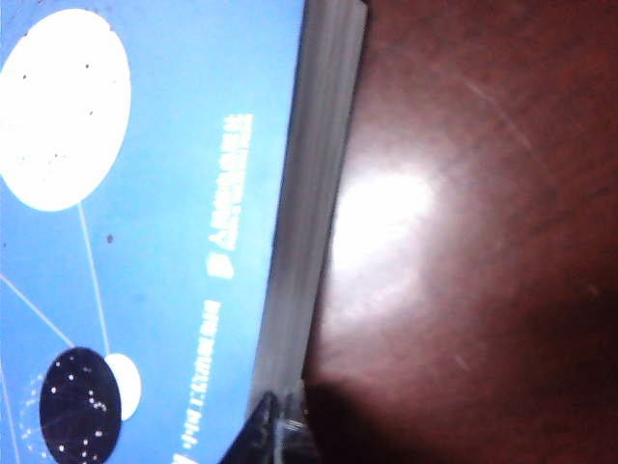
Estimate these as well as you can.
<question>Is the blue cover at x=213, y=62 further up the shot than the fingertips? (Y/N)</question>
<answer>Y.</answer>
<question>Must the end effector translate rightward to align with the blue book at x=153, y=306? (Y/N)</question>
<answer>N.</answer>
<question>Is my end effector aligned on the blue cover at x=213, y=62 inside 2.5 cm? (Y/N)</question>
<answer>N.</answer>
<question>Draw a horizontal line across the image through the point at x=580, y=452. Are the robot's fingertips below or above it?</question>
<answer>The robot's fingertips appear above the point at x=580, y=452 in the image.</answer>
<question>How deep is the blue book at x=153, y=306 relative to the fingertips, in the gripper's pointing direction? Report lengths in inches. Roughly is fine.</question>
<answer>Still 1 in.</answer>
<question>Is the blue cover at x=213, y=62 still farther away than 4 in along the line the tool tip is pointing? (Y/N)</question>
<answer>N.</answer>
